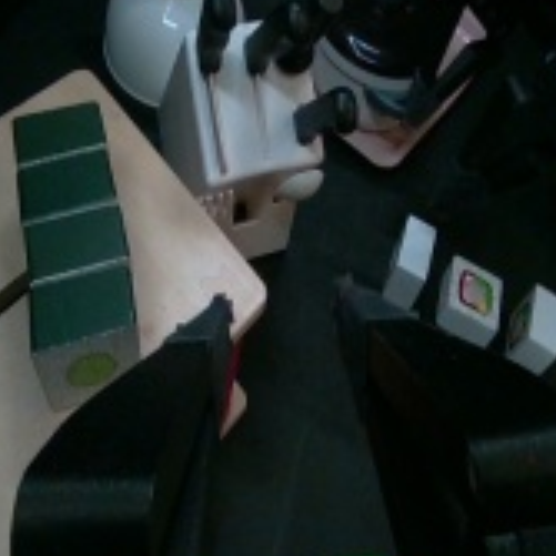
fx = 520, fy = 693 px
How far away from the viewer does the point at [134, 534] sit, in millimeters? Estimated at 64 mm.
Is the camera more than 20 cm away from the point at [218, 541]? Yes
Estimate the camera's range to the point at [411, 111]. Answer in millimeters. 456 mm, roughly.
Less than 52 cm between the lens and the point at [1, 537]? Yes
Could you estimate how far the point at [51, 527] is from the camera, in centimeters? 6.5 cm from the camera.
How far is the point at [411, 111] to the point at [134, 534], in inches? Best guess: 17.1 in.
